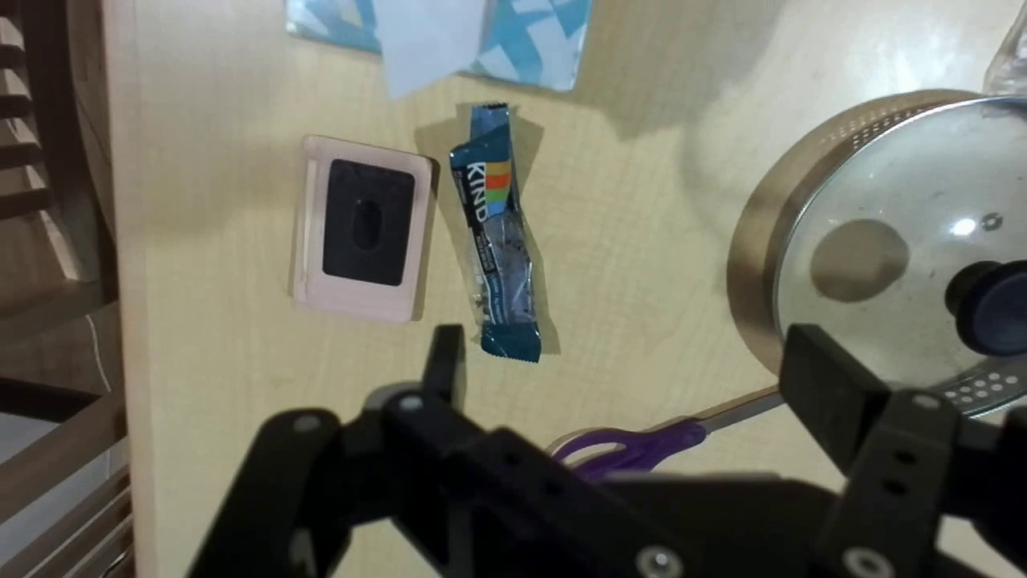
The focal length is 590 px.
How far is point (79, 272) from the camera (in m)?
0.640
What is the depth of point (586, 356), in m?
0.414
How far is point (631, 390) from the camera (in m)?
0.423
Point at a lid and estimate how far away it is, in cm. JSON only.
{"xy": [903, 271], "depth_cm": 38.0}
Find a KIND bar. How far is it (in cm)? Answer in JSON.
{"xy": [483, 157], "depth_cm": 33.4}
